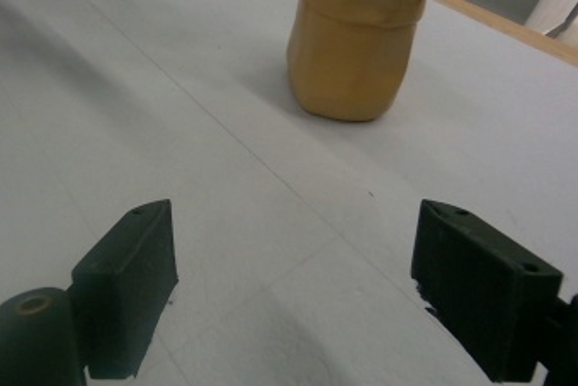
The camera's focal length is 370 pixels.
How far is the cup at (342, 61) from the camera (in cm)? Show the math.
True span ≈ 7.1 cm
Opposite edges: (288, 61), (407, 61)
Span in pixels = 407 - 288 = 119 px
Distance from the camera = focal length * true span / span in pixels = 370 * 7.1 / 119 = 22.1 cm
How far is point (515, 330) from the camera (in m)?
0.069
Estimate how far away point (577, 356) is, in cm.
6.0
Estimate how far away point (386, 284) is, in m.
0.165
